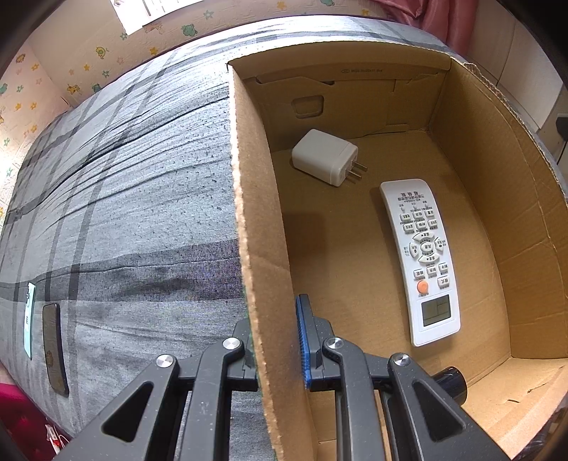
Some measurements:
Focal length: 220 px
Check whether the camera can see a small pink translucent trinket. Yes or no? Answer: no
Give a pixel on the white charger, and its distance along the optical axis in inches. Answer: (x=325, y=156), 7.0 in
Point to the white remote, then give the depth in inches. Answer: (x=422, y=259), 5.5 in
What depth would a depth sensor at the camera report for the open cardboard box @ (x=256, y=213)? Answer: Close to 3.2 in.
